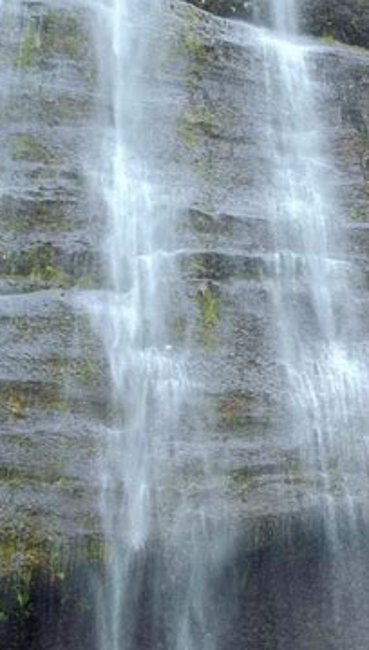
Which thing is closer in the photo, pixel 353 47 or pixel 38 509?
pixel 38 509

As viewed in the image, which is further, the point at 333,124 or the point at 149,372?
the point at 333,124

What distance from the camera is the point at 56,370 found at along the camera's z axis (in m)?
11.4

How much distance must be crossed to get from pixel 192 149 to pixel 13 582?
6.33m

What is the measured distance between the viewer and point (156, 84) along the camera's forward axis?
14910mm

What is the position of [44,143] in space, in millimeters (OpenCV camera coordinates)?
(-1648, -2116, 13744)

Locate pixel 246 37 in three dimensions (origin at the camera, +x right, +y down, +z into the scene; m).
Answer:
(0.84, -3.92, 16.29)

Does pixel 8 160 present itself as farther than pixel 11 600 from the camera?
Yes

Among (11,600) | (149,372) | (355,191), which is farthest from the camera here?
(355,191)

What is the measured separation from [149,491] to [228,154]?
5.12 m

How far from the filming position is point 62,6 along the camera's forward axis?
15.7 meters

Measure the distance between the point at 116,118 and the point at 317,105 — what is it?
8.94ft

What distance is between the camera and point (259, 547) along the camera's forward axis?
10607mm

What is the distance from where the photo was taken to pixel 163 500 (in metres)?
10.7

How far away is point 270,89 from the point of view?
15449mm

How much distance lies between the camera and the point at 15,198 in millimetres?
12984

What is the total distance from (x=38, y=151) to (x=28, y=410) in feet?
12.7

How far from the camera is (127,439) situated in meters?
11.1

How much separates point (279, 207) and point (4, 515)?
539 centimetres

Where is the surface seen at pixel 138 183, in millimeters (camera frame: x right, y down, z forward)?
(-537, -1620, 13550)

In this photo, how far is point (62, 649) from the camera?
994 cm

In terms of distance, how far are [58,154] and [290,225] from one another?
110 inches

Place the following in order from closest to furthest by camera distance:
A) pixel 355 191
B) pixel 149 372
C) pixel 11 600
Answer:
pixel 11 600 → pixel 149 372 → pixel 355 191
